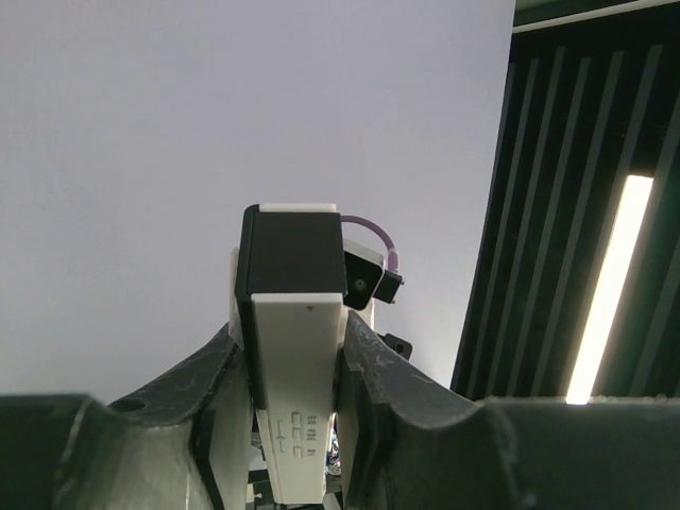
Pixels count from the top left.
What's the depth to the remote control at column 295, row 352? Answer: 4.1in.
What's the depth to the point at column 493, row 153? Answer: 36.5in.
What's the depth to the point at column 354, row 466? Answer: 3.4in.
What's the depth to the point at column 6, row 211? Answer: 26.4in.
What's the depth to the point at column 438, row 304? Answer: 39.2in.
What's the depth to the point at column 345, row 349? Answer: 4.2in.
